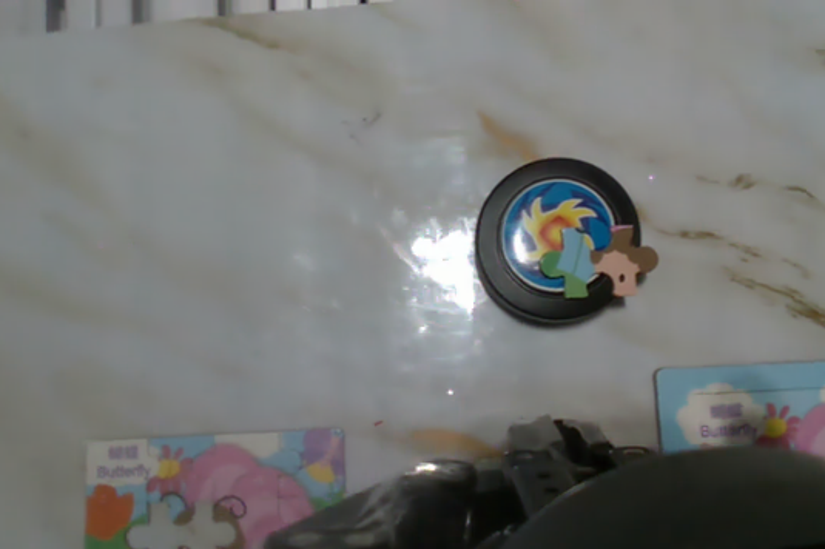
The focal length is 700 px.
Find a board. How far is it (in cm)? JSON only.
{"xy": [216, 486], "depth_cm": 32.6}
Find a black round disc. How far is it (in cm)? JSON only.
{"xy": [549, 239], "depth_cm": 30.8}
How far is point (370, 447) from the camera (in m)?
0.33
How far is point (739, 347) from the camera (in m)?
0.33
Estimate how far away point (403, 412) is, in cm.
33.0
